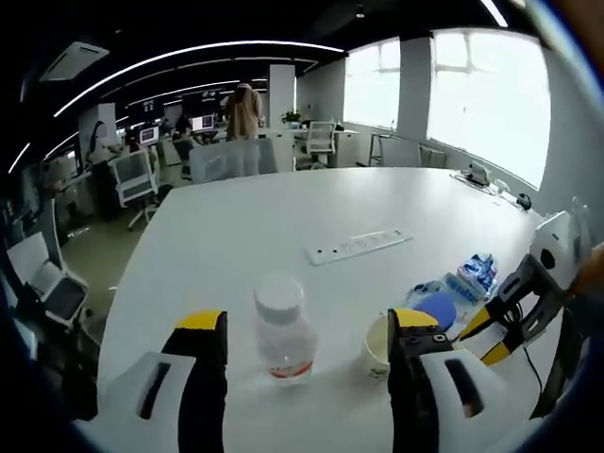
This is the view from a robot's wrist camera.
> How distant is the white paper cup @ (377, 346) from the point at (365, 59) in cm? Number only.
454.8
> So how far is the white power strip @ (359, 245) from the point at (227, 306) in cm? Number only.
30.5
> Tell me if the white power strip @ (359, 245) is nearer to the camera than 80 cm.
Yes.
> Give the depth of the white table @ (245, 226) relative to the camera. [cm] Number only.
49.9
